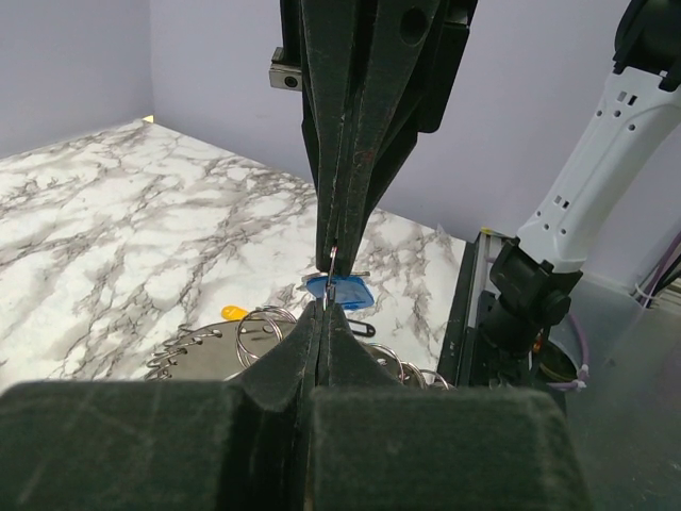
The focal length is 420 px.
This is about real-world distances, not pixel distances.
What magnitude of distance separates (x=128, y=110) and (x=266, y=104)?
0.958ft

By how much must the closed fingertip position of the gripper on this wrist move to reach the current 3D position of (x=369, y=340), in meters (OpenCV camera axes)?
(0.038, 0.077, 0.352)

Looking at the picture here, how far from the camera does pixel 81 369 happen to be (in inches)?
15.08

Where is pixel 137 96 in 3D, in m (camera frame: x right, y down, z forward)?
(-0.425, -0.340, 0.854)

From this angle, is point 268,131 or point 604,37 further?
point 268,131

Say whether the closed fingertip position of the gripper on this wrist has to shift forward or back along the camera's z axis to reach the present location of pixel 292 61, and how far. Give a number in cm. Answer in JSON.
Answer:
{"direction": "forward", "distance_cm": 3.0}

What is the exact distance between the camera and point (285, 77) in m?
0.181

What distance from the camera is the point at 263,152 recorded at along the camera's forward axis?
86.5cm

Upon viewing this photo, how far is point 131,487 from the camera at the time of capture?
0.095ft

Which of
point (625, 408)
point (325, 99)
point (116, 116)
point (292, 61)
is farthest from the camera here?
point (116, 116)

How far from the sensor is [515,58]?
640mm

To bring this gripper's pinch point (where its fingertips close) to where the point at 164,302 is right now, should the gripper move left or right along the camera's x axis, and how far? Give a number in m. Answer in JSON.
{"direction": "left", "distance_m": 0.198}

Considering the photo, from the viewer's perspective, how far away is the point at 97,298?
0.456 m

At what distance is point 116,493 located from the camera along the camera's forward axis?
2.9 centimetres

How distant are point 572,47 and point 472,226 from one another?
32.6 centimetres

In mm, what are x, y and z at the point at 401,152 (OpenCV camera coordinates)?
(25, -46, 176)

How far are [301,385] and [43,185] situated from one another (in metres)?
0.691

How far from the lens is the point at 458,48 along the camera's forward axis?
15.2cm

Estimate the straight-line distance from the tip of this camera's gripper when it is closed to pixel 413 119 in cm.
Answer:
9.0

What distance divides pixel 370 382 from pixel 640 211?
0.776 m

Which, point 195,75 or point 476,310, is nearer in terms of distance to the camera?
point 476,310

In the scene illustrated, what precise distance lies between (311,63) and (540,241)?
384 millimetres

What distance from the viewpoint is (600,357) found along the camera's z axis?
573mm

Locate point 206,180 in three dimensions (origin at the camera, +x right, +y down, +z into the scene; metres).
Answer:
(-0.237, -0.139, 0.721)

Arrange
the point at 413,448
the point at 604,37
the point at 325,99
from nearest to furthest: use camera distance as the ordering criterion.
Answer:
the point at 413,448 → the point at 325,99 → the point at 604,37

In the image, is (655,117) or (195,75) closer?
(655,117)

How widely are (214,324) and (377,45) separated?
0.385 metres
